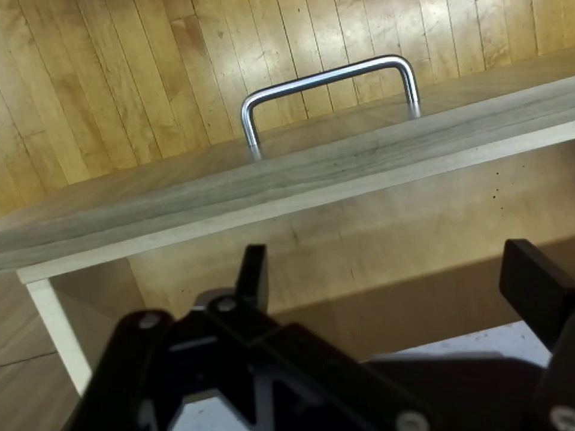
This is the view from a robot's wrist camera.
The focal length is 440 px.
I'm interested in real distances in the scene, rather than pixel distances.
The vector from the spot at column 415, row 298 to the spot at column 315, row 368 has a length of 0.262m.
The actual distance between the spot at column 245, row 209 and the spot at column 306, row 360 is close to 0.127m.
Comparing the spot at column 245, row 209 with the spot at column 215, row 116, the object at greater depth is the spot at column 215, row 116.
Straight-line distance, the spot at column 215, row 116 to the spot at column 425, row 33: 0.485m.
